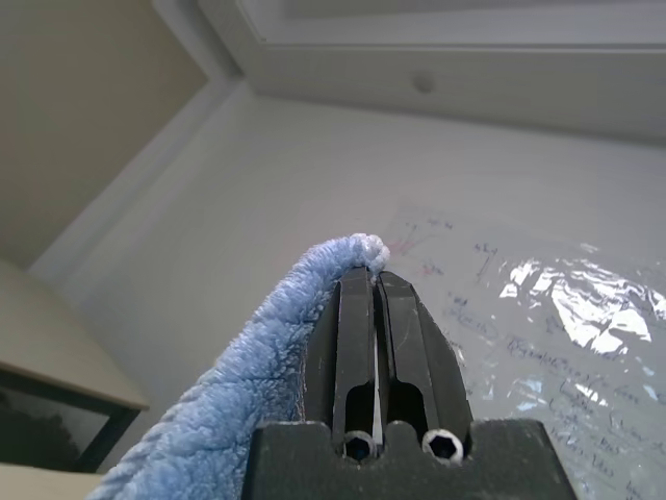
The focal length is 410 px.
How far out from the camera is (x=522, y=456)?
0.203 feet

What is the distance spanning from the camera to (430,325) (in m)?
0.10

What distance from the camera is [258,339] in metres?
0.13

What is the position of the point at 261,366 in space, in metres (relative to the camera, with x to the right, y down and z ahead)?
(-0.020, 0.035, 0.125)

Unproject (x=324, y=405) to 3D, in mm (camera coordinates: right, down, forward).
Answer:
(-1, 29, 77)

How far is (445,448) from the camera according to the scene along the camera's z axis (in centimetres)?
7.0

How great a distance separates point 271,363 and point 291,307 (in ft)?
0.06

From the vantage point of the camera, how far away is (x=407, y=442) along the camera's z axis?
0.07 metres

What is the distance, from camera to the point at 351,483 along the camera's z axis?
6.0 centimetres

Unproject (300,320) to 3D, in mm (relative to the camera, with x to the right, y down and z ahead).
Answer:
(-9, 22, 130)

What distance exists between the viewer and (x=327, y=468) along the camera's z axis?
0.205ft

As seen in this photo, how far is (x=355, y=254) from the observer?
132 mm

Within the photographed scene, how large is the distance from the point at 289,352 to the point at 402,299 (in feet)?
0.14

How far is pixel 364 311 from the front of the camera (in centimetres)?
10.0
